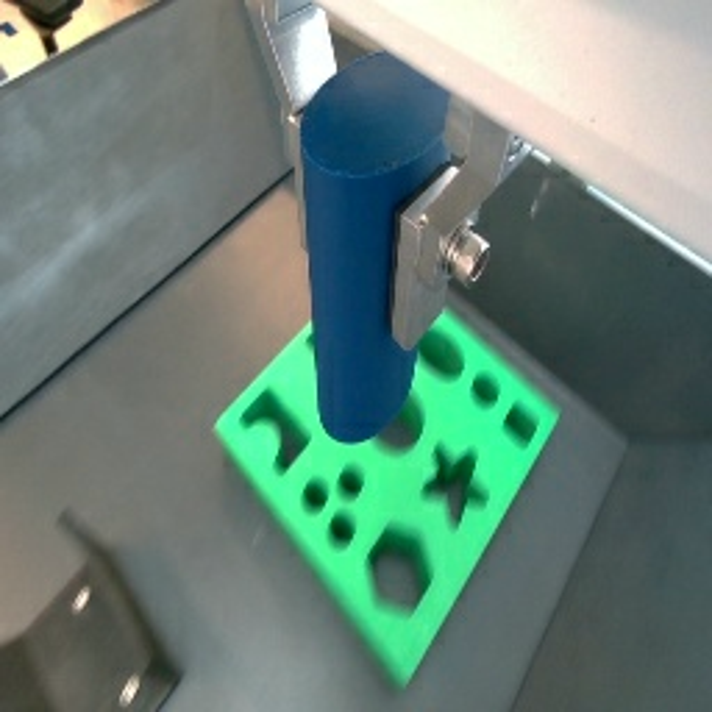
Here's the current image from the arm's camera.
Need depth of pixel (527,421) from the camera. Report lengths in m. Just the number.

0.414

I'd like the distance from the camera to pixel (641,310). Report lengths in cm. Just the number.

39.6

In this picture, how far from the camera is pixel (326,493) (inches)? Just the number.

15.2

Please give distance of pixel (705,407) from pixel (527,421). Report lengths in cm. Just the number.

15.4

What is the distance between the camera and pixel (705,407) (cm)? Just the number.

38.8

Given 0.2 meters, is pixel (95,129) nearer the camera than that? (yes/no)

No.

